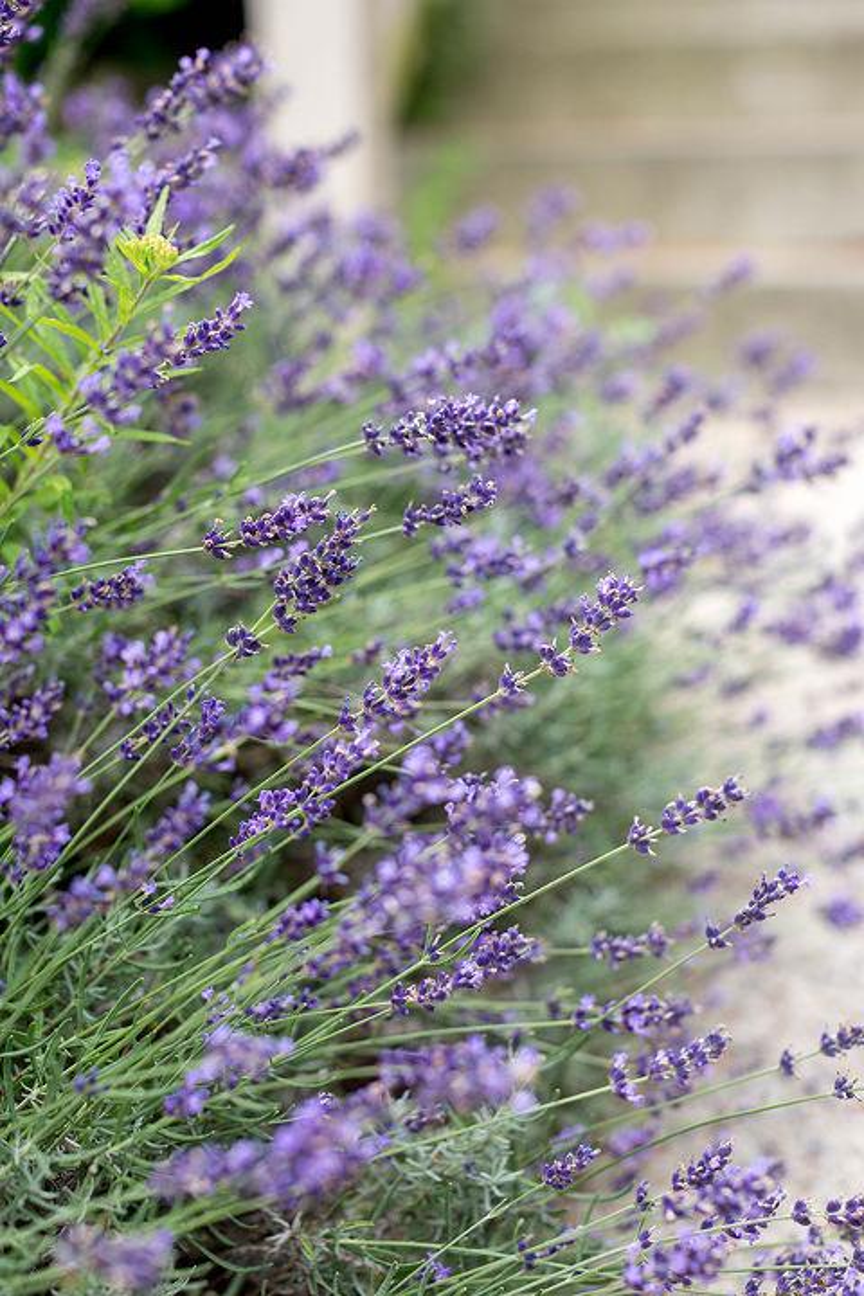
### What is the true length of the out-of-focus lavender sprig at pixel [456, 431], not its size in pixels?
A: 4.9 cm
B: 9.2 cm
A

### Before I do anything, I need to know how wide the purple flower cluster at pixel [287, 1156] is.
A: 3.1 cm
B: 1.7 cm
B

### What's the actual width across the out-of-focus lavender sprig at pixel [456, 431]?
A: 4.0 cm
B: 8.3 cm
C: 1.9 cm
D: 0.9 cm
C

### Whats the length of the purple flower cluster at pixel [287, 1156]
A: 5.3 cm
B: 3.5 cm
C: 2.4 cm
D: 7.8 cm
A

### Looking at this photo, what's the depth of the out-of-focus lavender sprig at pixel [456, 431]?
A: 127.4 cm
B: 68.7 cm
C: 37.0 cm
C

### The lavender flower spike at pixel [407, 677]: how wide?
1.3 cm

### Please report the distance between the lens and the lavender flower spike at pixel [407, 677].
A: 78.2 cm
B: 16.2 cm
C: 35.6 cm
C

